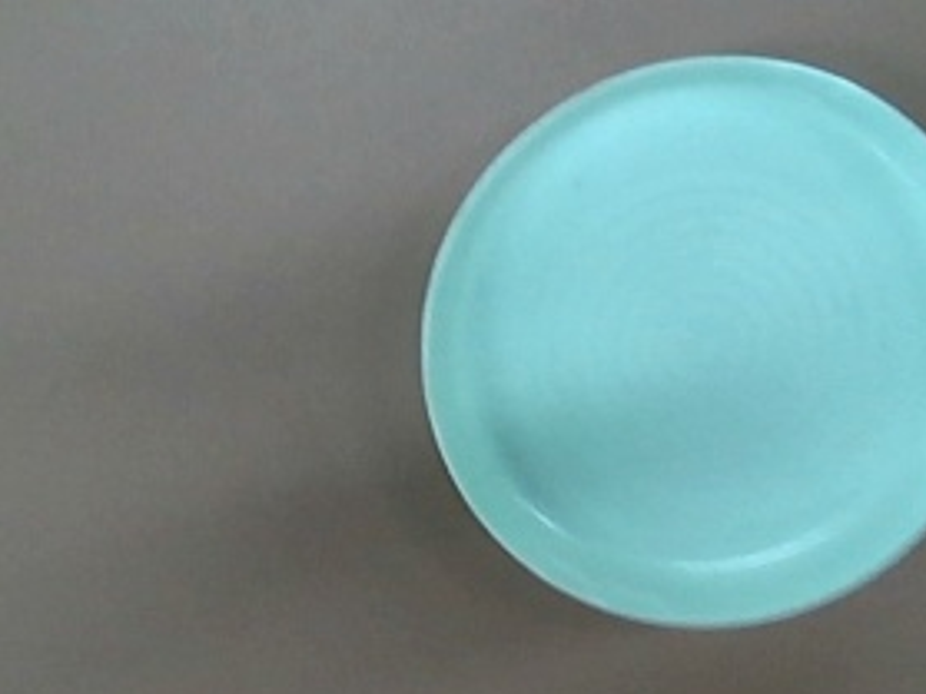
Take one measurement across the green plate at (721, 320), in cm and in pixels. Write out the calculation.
Real span ≈ 18.9 cm
Edge pixels: (715, 58), (715, 625)
Span in the image = 625 - 58 = 567 px
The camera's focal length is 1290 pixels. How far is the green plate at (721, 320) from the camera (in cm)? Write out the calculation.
Distance = focal length * real span / span in the image = 1290 * 18.9 / 567 = 43.0 cm
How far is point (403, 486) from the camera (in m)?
0.437
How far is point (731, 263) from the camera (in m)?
0.412
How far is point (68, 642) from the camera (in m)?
0.453
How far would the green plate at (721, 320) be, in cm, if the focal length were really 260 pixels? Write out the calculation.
Distance = focal length * real span / span in the image = 260 * 18.9 / 567 = 8.7 cm
